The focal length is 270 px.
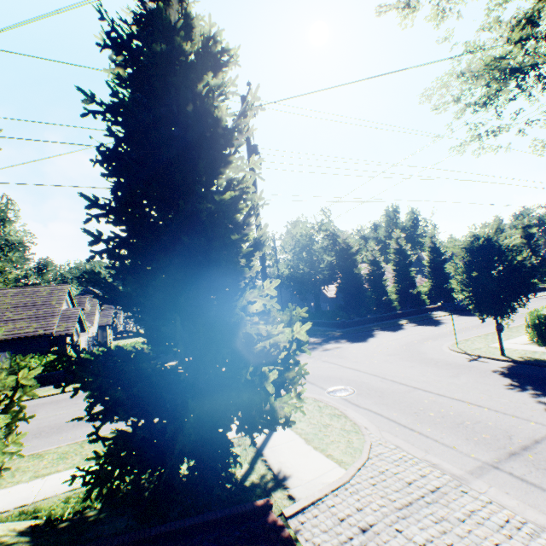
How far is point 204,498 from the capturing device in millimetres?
5578

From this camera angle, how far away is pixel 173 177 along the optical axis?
20.5 ft

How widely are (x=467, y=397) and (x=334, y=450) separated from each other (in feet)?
17.8

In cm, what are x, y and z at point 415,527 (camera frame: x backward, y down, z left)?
(-447, 417, -233)

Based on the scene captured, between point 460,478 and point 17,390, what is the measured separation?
9017mm

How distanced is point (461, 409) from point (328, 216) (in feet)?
93.0

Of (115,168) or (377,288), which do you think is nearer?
(115,168)

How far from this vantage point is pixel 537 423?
281 inches

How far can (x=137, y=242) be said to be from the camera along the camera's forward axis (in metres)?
5.36

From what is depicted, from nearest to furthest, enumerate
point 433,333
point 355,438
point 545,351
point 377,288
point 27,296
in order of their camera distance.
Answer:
point 355,438 < point 545,351 < point 433,333 < point 27,296 < point 377,288

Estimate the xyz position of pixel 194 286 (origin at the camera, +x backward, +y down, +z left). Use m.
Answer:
(-6.37, 0.31, 1.84)

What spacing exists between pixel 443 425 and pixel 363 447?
8.49ft

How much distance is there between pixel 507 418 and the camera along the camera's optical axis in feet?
24.8

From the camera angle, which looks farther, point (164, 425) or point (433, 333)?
point (433, 333)

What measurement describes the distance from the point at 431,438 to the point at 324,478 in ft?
10.5

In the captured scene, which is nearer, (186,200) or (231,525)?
(231,525)

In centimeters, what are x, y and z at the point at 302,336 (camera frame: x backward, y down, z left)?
(-571, 133, -62)

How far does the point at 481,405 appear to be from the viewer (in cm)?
845

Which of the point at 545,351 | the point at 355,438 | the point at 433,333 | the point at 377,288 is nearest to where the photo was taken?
the point at 355,438

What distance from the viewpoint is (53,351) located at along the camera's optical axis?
4.62 metres

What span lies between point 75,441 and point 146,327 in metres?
6.35

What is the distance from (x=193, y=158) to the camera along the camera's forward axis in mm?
6539

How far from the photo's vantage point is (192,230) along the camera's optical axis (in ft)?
19.1
